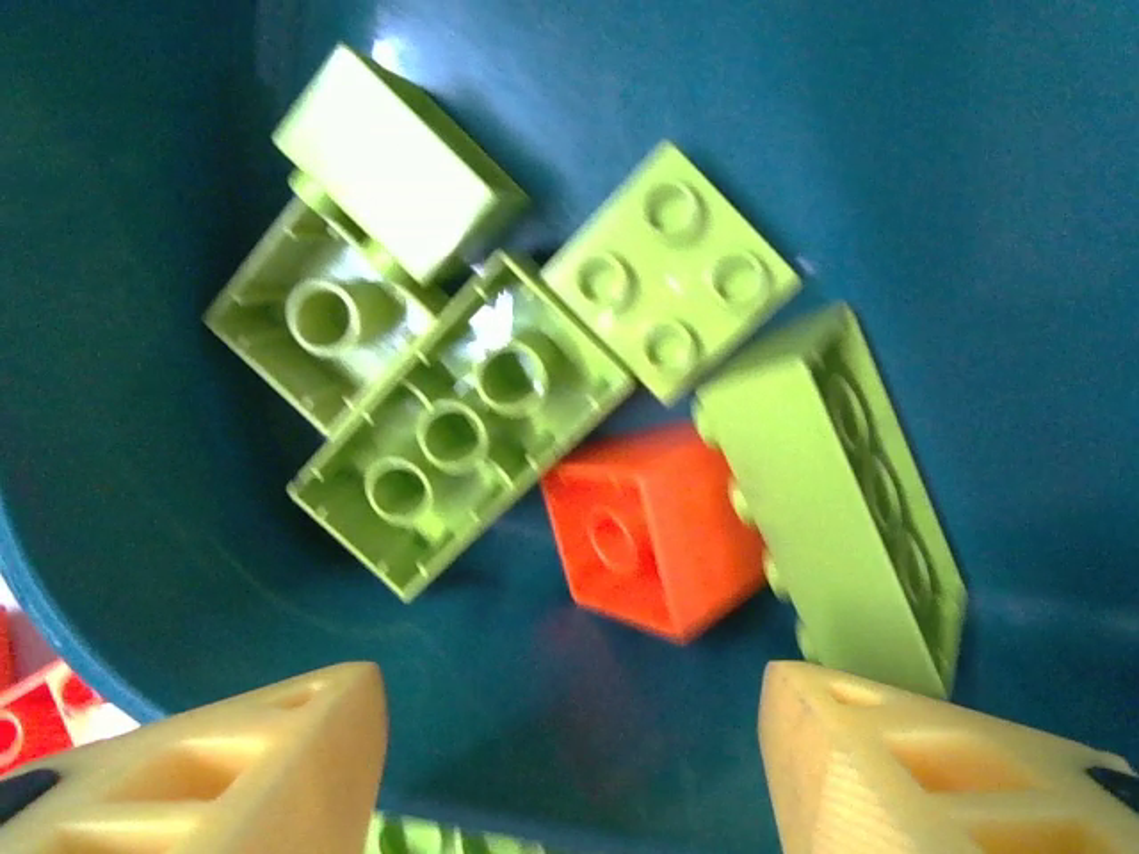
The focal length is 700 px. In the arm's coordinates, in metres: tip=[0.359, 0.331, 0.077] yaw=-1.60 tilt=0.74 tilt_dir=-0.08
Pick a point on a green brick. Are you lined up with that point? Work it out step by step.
Green brick: at (801, 418)
Where the gripper would land if lowered vertically: (564, 682)
Gap right in the image ≈ 0.035 m
Gap up in the image ≈ 0.040 m
Image right, in the arm's axes = (cos(yaw), sin(yaw)) = (cos(-1.60), sin(-1.60)) = (-0.029, -1.000)
Image up, in the arm's axes = (-sin(yaw), cos(yaw)) = (1.000, -0.029)
Move = gap right * image right + gap up * image up = 0.035 * (-0.029, -1.000) + 0.040 * (1.000, -0.029) = (0.039, -0.036) m
Goal = tip + move = (0.359, 0.331) + (0.039, -0.036) = (0.398, 0.295) m
Length of the move = sqrt(0.039^2 + (-0.036)^2) = 0.053 m
Lined up (within 0.02 m)? 0.053 >= 0.02, so no
